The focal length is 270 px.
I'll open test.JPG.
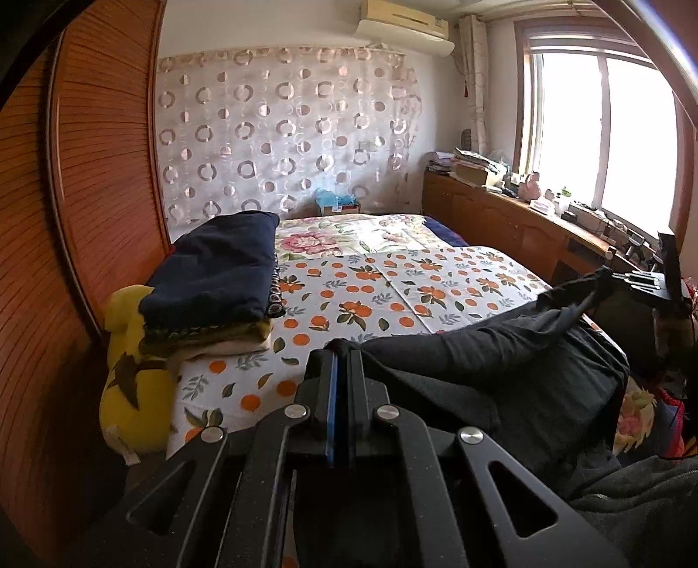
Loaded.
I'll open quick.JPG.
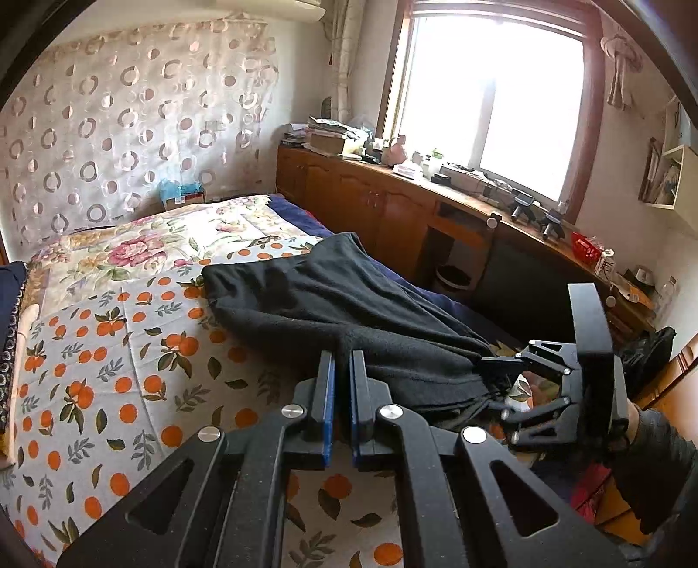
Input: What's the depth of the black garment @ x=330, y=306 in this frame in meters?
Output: 0.27 m
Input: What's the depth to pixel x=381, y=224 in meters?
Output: 1.52 m
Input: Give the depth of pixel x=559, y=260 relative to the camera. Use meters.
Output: 0.54 m
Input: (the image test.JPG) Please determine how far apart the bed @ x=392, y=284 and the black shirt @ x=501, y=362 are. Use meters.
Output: 0.25 m
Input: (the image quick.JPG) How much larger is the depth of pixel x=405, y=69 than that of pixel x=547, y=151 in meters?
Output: 0.36 m
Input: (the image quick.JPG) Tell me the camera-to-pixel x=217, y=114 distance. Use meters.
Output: 1.44 m
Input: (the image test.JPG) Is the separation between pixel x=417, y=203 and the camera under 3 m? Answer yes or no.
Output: yes
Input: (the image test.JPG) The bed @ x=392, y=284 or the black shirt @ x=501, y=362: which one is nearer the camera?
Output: the black shirt
